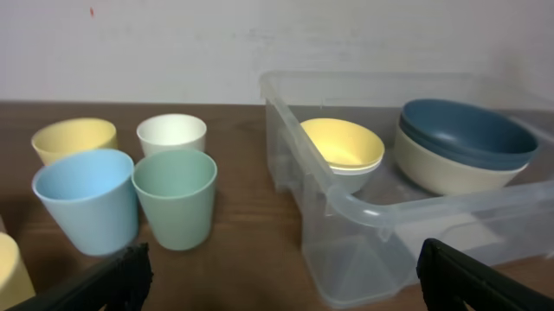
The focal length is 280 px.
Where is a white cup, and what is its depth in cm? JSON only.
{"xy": [168, 132], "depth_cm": 35.9}
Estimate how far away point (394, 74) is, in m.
0.42
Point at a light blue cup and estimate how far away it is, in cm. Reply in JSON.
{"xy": [83, 189], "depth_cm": 28.3}
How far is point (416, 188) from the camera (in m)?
0.40
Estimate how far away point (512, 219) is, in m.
0.23
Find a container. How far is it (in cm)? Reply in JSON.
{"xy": [366, 228], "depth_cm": 17.9}
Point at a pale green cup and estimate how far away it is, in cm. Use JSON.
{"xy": [176, 174], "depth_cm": 30.5}
